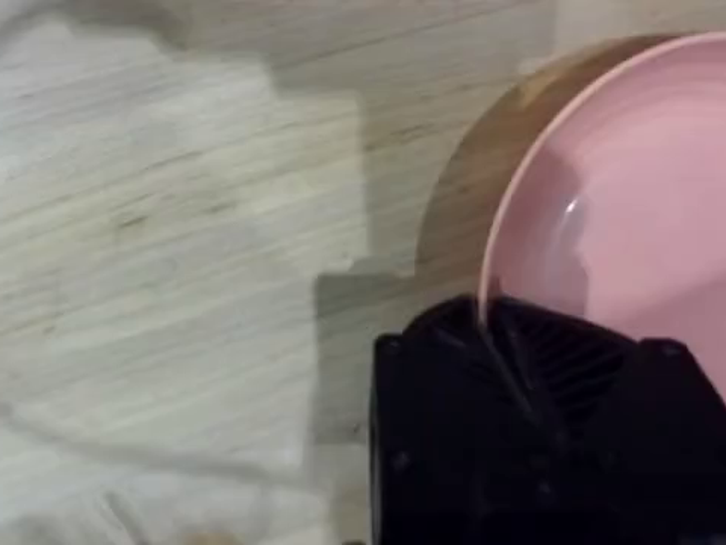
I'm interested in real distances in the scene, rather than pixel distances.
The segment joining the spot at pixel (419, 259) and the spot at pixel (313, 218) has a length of 4.4 cm.
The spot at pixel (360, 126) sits 19.9 cm from the camera.
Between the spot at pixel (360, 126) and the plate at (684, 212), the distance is 12.4 cm.
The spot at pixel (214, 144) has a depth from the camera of 19.3 cm.
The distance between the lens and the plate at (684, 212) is 20.5 cm.
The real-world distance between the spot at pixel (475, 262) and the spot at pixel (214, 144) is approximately 10.7 cm.
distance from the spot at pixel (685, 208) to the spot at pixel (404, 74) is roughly 11.5 cm
